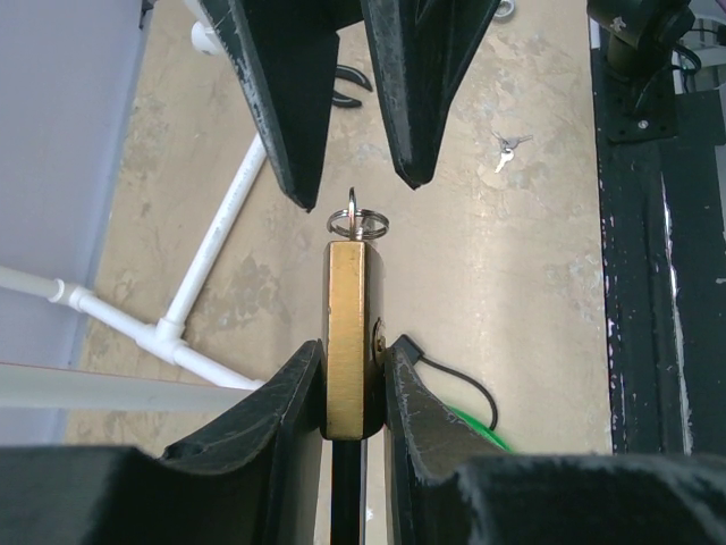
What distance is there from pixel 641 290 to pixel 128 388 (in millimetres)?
475

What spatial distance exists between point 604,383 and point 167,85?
2.548ft

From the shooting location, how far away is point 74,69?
0.76m

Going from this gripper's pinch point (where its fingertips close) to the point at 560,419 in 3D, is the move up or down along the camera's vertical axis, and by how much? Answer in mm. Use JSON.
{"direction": "down", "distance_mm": 123}

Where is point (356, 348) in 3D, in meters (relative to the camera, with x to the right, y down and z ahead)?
(-0.001, 0.017, 0.109)

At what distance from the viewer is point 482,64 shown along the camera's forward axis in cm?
61.9

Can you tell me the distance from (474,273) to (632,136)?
226mm

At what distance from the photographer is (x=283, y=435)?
0.284 feet

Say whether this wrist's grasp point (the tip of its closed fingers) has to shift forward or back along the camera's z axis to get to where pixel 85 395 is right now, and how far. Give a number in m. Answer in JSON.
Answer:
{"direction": "forward", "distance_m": 0.178}

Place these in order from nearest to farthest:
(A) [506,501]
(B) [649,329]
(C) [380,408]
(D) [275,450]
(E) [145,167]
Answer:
1. (A) [506,501]
2. (D) [275,450]
3. (C) [380,408]
4. (B) [649,329]
5. (E) [145,167]

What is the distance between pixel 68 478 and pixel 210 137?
2.539 ft

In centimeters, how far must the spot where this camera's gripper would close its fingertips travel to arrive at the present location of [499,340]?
40.7

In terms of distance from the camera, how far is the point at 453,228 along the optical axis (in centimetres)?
57.5

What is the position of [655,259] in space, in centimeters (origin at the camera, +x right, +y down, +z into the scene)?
(29.9, -1.3, 48.5)

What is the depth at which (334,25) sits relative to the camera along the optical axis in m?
0.17

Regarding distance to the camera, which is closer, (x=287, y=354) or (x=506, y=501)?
(x=506, y=501)

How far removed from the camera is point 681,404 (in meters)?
0.45

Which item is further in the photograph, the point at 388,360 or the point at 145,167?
the point at 145,167

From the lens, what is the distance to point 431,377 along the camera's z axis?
0.54 m

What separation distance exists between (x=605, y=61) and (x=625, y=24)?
4.16 inches

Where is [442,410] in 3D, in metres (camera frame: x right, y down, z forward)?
(0.015, 0.027, 0.093)

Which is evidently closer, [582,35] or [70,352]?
[582,35]

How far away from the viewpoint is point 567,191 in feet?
1.77

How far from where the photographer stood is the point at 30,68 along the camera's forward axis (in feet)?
2.26

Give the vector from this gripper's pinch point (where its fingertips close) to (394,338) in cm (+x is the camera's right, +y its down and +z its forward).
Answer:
(3.9, 5.1, 41.5)

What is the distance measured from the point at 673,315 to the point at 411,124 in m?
0.46

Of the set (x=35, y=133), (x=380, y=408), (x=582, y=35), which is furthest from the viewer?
(x=35, y=133)
